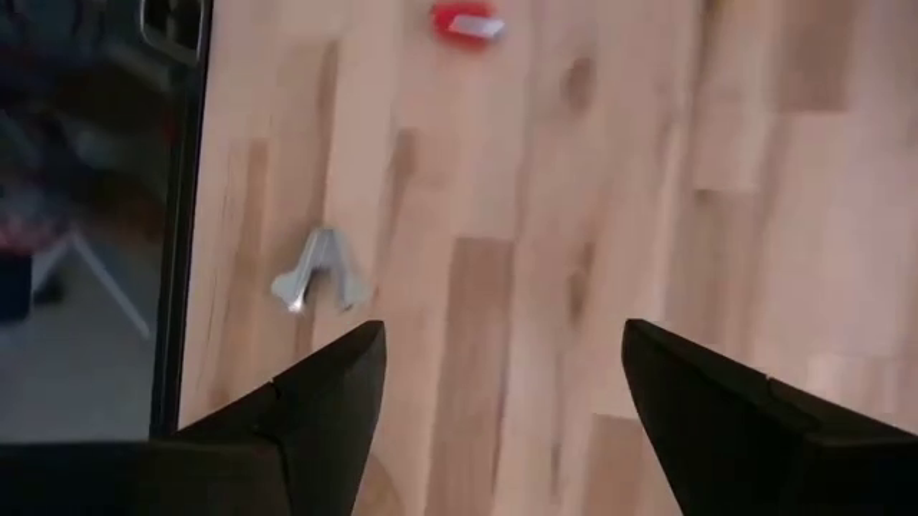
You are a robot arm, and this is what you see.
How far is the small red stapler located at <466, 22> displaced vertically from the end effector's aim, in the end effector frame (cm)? Up by 9.1 cm
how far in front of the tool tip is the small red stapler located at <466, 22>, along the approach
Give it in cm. 21.8 cm
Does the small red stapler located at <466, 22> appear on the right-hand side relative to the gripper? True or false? False
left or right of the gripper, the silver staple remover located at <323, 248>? Left
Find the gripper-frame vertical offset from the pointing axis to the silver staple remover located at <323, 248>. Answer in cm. Down by 4.7 cm
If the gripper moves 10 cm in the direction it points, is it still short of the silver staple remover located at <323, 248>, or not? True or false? True
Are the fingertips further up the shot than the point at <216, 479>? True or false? True
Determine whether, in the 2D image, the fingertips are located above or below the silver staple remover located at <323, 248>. Below
